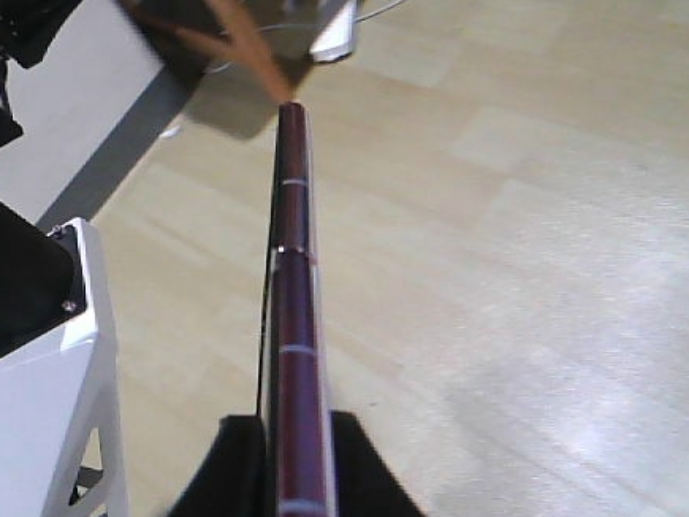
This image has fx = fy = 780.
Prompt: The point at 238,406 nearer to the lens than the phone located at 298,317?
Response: No.

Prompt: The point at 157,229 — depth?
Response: 1.609 m.

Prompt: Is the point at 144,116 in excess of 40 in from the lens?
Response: Yes.

